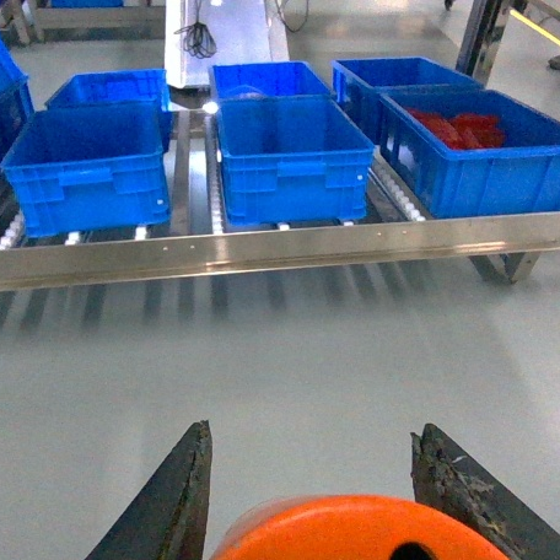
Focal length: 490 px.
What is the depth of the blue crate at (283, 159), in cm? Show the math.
Real size ~ 31.4 cm
Edge pixels: (223, 163), (371, 155)
Apparent size = sqrt((371 - 223)**2 + (163 - 155)**2) = 148 px
Distance from the camera = focal length * real size / apparent size = 490 * 31.4 / 148 = 104.0 cm
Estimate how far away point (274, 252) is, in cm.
107.4
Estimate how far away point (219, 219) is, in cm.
114.6
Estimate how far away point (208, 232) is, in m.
1.146
